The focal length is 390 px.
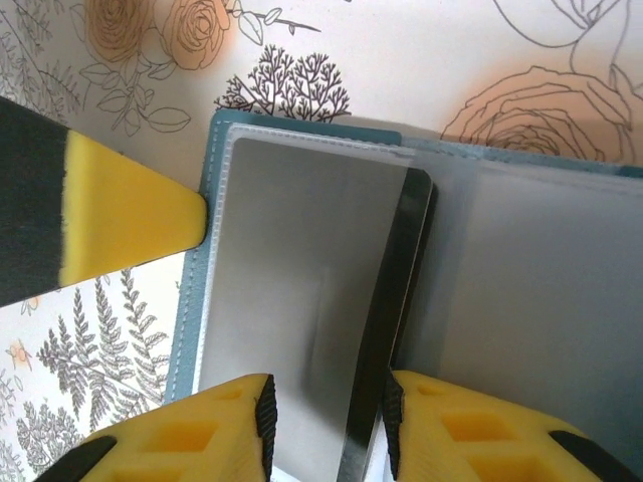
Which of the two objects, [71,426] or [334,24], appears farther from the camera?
[71,426]

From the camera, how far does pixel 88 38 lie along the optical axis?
0.15 meters

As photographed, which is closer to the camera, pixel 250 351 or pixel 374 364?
pixel 374 364

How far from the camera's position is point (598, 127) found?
7.5cm

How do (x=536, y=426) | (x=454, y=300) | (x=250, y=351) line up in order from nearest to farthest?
(x=536, y=426), (x=454, y=300), (x=250, y=351)

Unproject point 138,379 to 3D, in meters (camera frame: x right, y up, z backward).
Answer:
(-0.073, -0.054, -0.153)

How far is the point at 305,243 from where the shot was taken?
0.11 metres

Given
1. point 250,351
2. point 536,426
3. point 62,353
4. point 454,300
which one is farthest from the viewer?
point 62,353

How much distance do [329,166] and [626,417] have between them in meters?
0.08

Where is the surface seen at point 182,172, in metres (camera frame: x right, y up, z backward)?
(-0.047, 0.023, -0.130)

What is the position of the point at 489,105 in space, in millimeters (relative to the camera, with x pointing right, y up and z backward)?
(36, 29, -84)

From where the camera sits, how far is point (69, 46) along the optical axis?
0.15 metres

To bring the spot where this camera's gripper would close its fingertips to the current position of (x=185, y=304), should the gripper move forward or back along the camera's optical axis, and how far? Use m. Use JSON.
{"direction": "forward", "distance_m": 0.040}

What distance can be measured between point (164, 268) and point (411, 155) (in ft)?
0.32

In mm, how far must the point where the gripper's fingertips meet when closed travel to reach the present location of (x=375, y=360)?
13

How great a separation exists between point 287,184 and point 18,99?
15.5 cm

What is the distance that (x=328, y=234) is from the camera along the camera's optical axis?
0.10 meters

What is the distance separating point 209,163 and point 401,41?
0.07 metres

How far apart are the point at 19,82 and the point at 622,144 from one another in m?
0.23

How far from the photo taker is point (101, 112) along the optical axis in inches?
5.83

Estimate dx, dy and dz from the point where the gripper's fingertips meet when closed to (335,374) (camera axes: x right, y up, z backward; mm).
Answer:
(2, 0, -10)

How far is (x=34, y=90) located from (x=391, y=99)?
165 millimetres

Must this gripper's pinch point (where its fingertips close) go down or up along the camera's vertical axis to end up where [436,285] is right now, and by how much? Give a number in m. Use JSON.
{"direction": "up", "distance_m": 0.025}

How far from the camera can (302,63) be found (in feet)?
0.34

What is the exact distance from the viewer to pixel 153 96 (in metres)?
0.13

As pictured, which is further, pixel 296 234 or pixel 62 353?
pixel 62 353

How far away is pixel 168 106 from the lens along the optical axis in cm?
13.1
